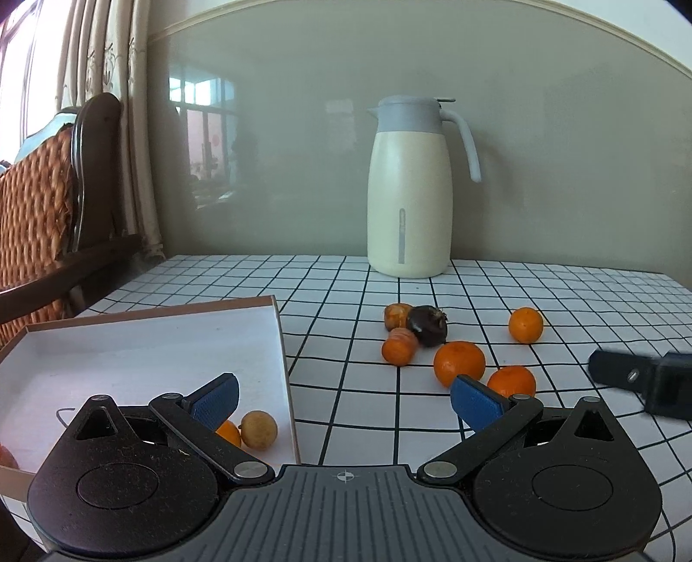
Q1. Suppose the dark fruit at (426, 320) is centered in the frame; which way should the camera turn to center the small tan fruit at (258, 426) instead, left or right?
(1) left
(2) right
A1. (1) left

Q2. Suppose the small tan fruit at (258, 426) and the jug swapped positions. From the camera's view, which side of the small tan fruit at (258, 426) would the jug sit on, left or right?
(1) left
(2) right
A2. (1) left

